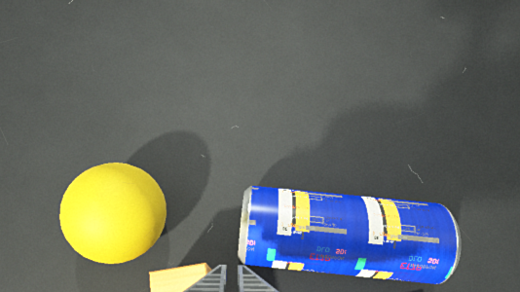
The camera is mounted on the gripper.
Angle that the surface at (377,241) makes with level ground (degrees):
18
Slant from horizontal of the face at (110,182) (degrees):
22
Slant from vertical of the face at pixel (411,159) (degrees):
90
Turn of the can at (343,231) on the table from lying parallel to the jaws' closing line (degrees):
5
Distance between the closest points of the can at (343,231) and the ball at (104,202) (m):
0.05
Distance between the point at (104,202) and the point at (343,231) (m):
0.14
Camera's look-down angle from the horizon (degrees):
65
